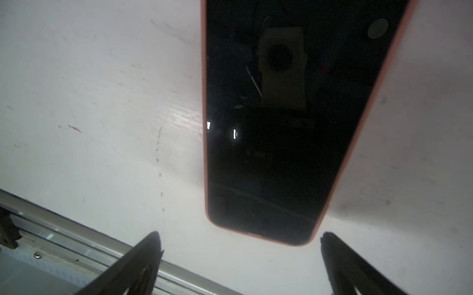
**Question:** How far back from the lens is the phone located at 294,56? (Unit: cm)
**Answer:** 7.3cm

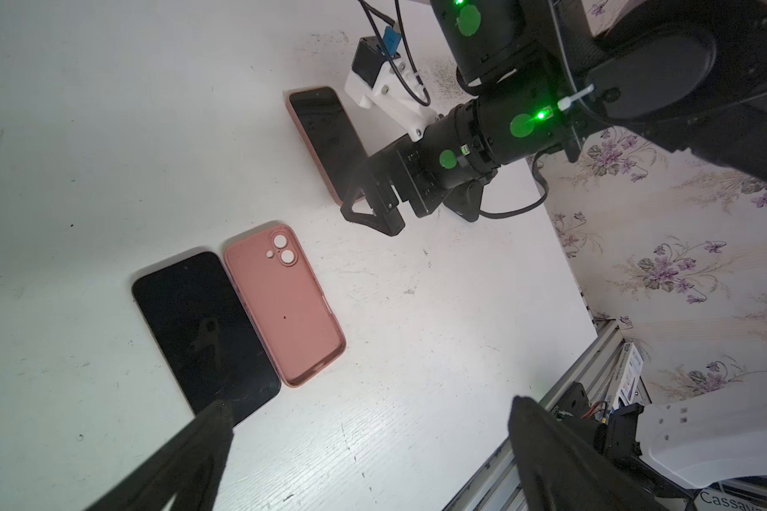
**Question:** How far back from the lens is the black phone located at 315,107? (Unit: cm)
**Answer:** 37.4cm

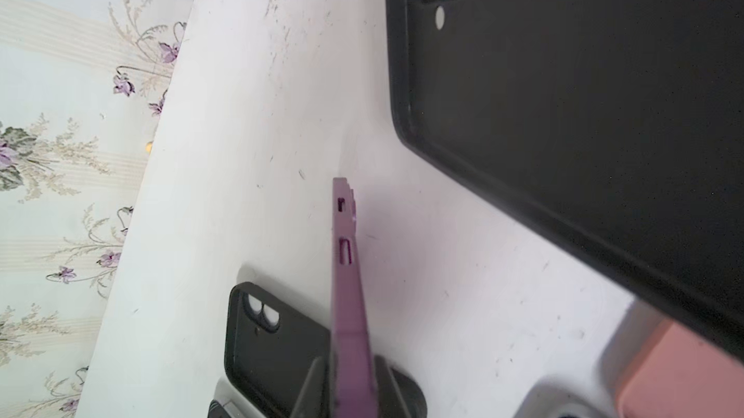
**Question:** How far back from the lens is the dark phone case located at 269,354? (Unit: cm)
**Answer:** 24.4cm

